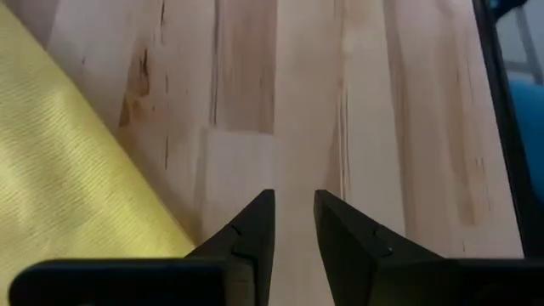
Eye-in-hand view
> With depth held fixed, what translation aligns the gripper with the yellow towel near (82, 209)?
left 9.9 centimetres and down 1.1 centimetres
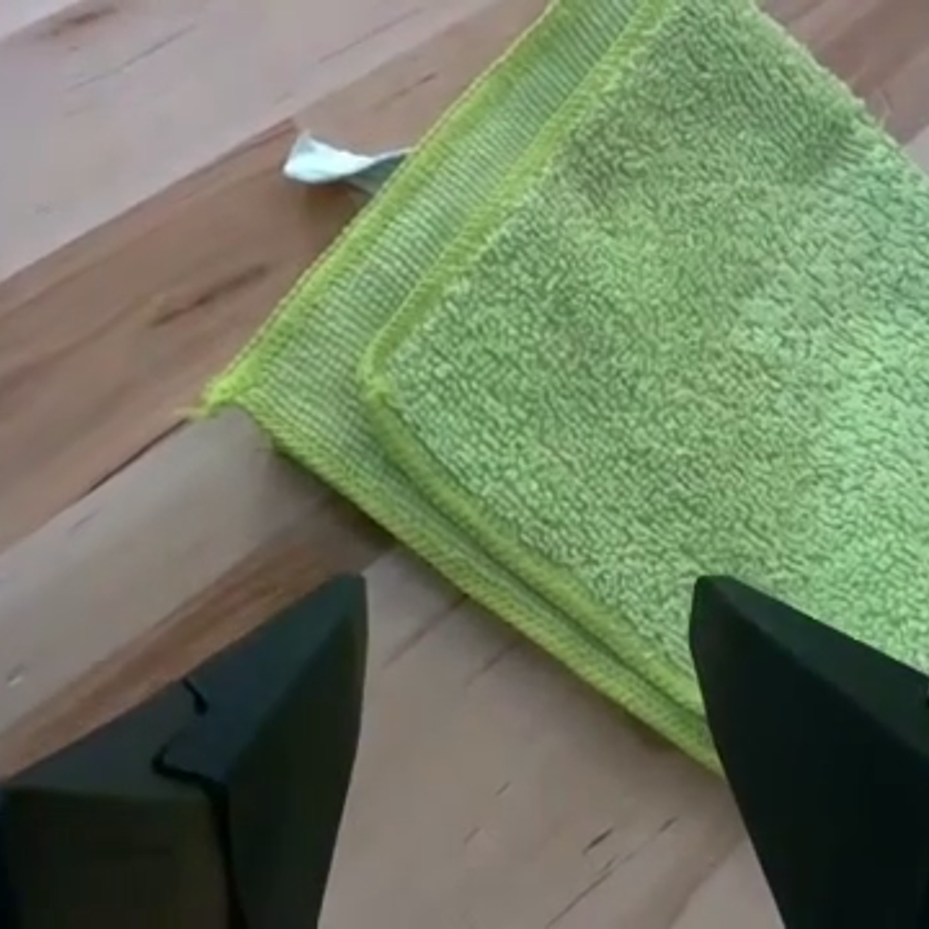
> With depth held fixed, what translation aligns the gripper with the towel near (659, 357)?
right 3.0 centimetres and up 1.7 centimetres
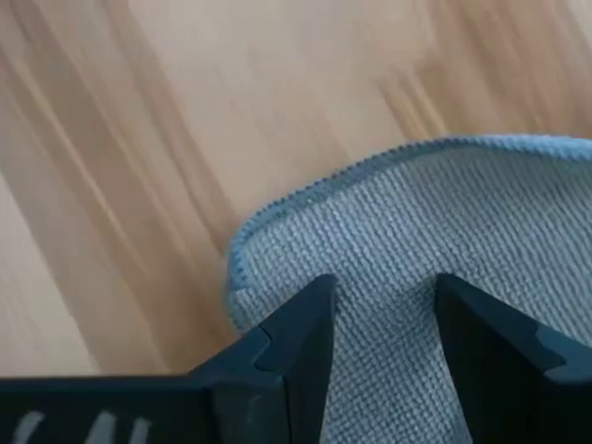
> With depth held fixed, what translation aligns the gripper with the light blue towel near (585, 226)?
right 5.2 centimetres and up 1.7 centimetres
